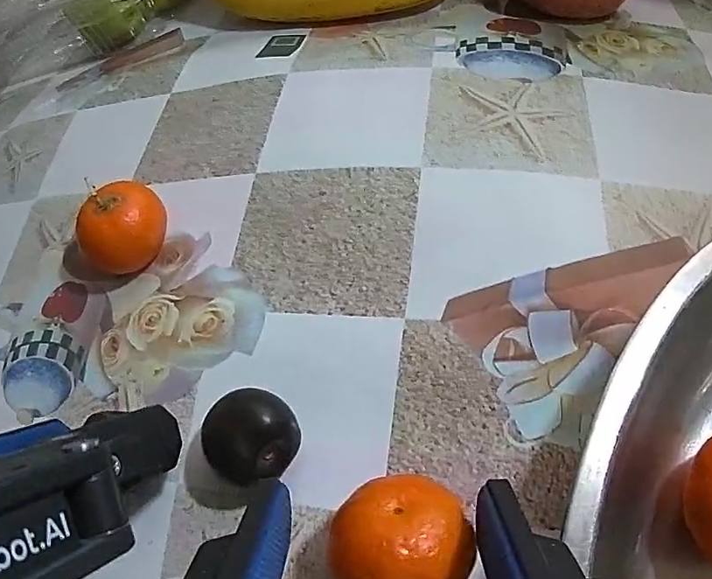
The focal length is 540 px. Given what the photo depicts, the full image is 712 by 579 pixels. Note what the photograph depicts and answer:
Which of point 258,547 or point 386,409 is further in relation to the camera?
point 386,409

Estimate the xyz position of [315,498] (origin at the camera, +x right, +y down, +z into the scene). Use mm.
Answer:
(-12, 60, 148)

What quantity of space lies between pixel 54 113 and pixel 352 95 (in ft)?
0.64

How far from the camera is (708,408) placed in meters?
0.13

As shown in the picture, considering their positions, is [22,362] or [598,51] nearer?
[22,362]

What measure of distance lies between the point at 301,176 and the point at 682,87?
17.5 cm

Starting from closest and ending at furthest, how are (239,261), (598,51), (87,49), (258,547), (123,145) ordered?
(258,547)
(239,261)
(598,51)
(123,145)
(87,49)

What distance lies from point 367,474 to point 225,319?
7.4 centimetres

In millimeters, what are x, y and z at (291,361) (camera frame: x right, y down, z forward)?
(-21, 23, 170)

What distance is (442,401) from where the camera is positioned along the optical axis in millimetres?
154

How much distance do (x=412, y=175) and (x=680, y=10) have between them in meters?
0.20

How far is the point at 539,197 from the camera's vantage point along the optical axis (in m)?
0.18

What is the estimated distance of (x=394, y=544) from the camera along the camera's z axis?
0.11 meters

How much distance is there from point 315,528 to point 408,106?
166mm

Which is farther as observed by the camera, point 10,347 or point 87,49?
point 87,49

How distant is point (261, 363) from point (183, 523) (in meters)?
0.06

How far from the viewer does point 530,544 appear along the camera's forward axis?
0.275ft

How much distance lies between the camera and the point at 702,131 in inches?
7.28

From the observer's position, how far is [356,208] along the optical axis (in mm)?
194

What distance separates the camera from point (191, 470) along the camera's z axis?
0.16 metres

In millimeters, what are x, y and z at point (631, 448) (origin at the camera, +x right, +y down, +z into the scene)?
(67, 37, 113)

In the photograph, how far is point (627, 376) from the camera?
0.378 feet

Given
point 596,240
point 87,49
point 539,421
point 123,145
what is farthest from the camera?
point 87,49
